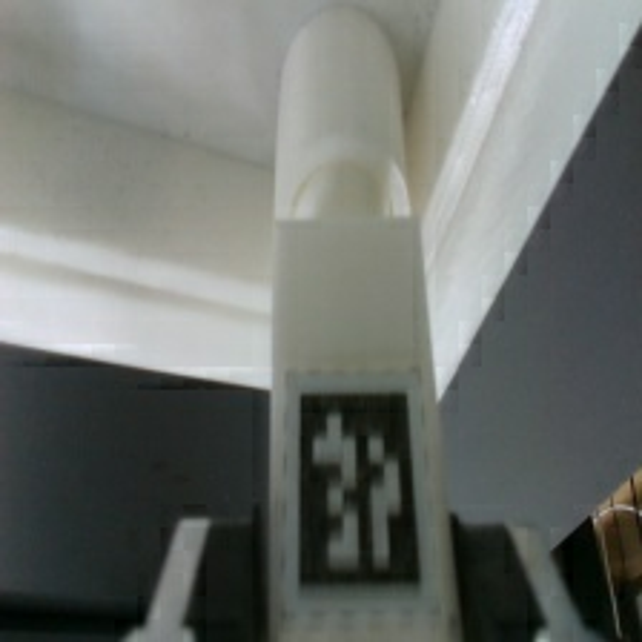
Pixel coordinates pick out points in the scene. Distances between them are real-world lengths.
distance from the point at (75, 176) to the point at (147, 161) is roughly 2 cm
The point at (75, 176) sits 12 cm from the camera.
The distance from the point at (47, 124) to the point at (233, 313) is 6 cm.
The photo places the point at (78, 574) at a depth of 32 cm.
The distance from the camera to the point at (574, 41) comes out to 9 cm.
